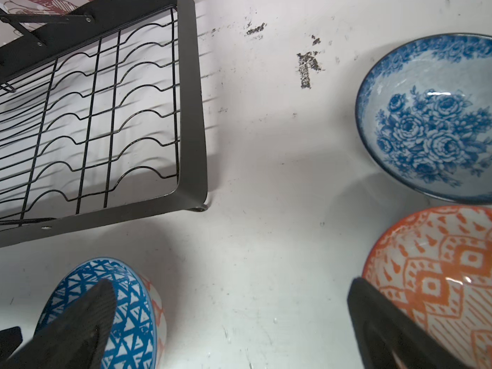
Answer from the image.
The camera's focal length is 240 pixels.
Q: Scanning sideways across the image, starting from which edge, right or left, would the blue-white floral bowl at <465, 102> turn up sooner?
A: right
Q: Were the dish rack at <66, 145> exchanged with an item placed at the very middle of the picture, in which direction, left or right, would the item be carried?
A: left
